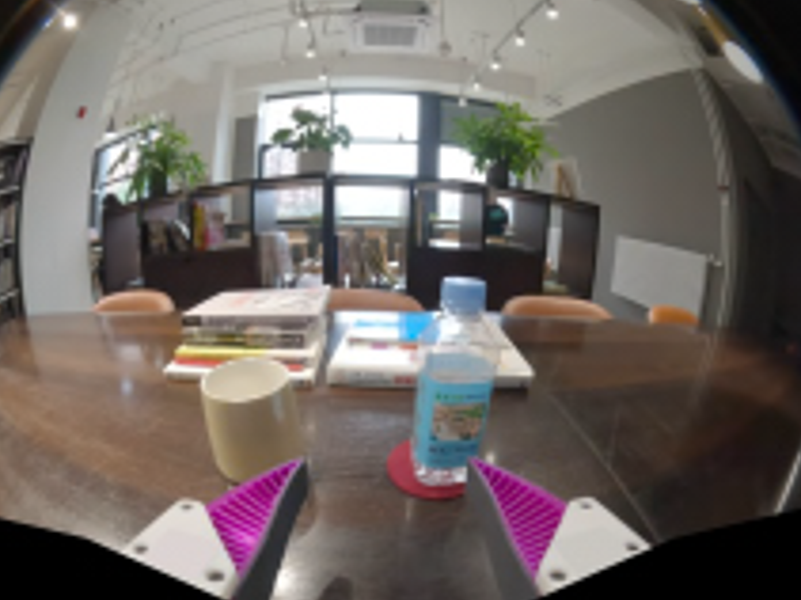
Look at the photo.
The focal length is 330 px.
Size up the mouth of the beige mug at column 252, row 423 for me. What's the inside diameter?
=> 3.0 inches.
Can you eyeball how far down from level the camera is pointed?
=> 13 deg.
